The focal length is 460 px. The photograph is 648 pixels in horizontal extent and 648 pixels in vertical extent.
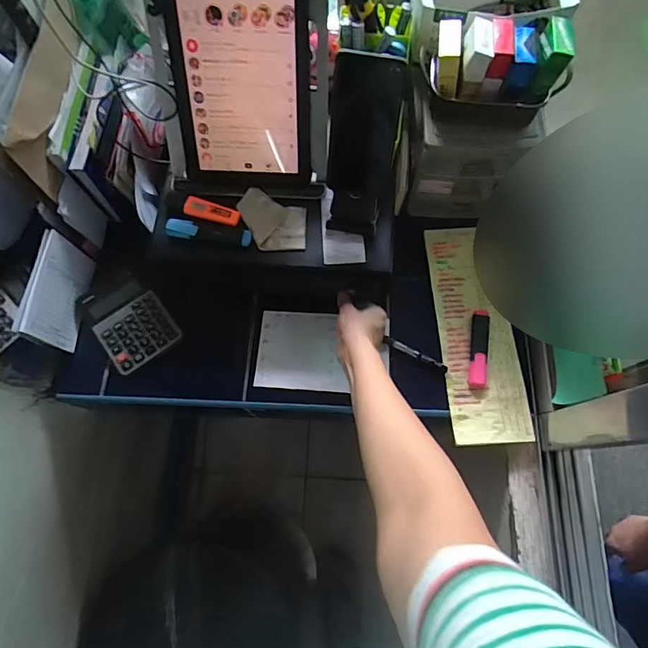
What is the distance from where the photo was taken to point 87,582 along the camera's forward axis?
81.7cm

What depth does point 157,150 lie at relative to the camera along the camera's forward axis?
2.275 ft

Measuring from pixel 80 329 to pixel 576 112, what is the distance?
82.1cm

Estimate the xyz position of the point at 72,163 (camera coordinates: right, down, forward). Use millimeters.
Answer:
(-344, -221, 629)

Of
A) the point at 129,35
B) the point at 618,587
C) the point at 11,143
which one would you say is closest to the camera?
the point at 11,143

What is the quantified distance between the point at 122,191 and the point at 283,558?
1083 mm

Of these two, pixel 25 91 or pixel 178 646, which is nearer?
pixel 25 91

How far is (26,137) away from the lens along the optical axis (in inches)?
21.69

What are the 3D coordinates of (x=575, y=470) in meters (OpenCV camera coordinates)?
(0.353, 0.205, 0.636)

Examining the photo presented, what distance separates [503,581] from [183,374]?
539 millimetres

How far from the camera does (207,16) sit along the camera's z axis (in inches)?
21.09

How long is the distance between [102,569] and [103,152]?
0.734 meters

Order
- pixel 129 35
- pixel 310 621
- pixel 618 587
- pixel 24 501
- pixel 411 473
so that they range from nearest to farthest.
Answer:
pixel 411 473
pixel 24 501
pixel 129 35
pixel 618 587
pixel 310 621

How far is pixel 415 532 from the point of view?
0.326 metres

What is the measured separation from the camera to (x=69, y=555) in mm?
756

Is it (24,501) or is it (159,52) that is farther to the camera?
(24,501)

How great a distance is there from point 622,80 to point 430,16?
28.1 cm

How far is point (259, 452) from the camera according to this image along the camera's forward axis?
1.427 m

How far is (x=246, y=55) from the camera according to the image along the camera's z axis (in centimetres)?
55.7

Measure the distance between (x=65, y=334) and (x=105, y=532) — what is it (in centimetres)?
42.2

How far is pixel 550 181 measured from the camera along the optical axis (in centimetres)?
72.6

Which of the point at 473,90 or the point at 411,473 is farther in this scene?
the point at 473,90

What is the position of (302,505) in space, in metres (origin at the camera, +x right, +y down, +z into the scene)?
(-0.064, 0.541, 1.369)
